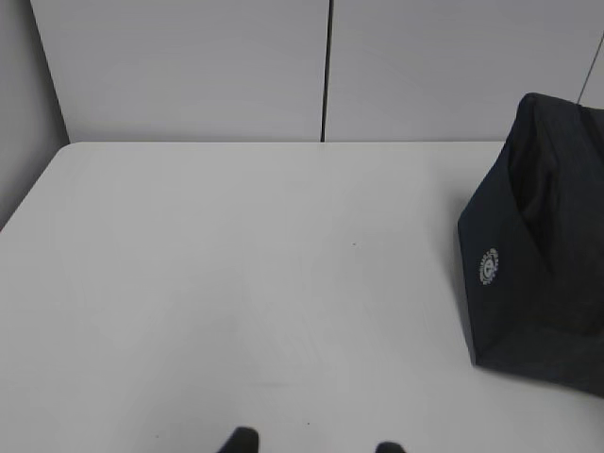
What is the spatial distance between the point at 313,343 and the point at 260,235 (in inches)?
6.37

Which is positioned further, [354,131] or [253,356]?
[354,131]

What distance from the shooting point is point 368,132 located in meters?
0.739

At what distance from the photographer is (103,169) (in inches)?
25.42

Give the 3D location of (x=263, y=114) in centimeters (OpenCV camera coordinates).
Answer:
(-5.9, -14.8, 71.2)

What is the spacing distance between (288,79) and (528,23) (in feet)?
1.121

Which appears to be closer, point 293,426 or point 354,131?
point 293,426

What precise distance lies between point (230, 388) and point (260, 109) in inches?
17.38

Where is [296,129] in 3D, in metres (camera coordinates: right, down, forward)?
(-0.008, -0.128, 0.730)

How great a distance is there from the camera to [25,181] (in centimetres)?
64.1

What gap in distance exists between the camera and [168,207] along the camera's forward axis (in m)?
0.580

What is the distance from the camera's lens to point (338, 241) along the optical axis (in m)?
0.538

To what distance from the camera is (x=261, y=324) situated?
437mm

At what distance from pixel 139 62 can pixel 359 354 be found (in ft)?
1.640

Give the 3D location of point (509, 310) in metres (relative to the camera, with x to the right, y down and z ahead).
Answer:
(0.163, 0.078, 0.368)

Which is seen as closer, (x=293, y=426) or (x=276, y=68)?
(x=293, y=426)

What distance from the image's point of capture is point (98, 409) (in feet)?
1.199

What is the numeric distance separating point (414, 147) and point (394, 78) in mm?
111

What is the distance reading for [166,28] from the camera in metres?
0.630

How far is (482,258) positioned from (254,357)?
0.751 feet

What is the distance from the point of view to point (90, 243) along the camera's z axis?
521 mm
